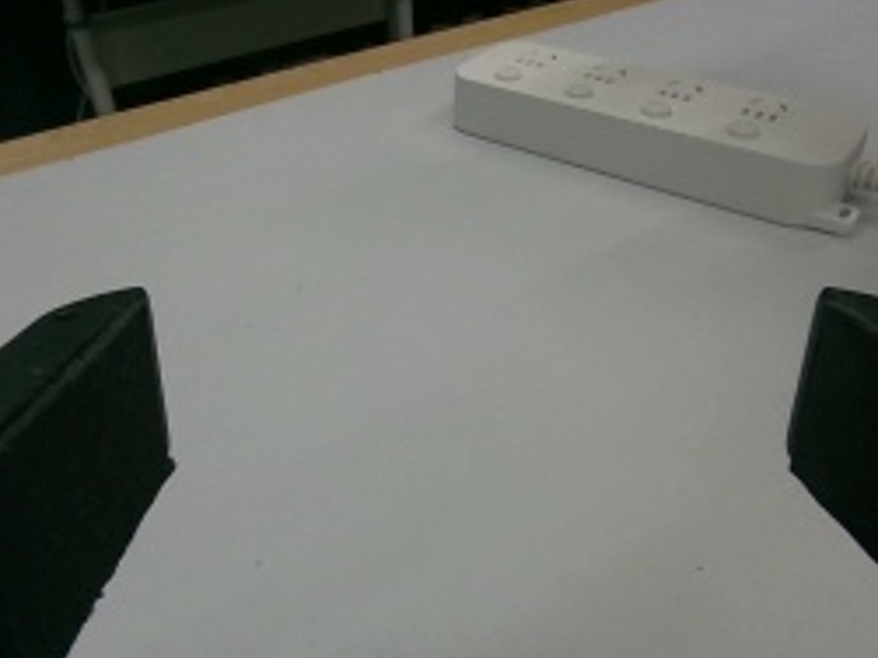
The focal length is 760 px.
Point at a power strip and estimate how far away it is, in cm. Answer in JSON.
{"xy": [750, 152], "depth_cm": 33.6}
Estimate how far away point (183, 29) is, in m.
1.648
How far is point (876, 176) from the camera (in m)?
0.339
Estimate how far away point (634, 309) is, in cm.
30.1
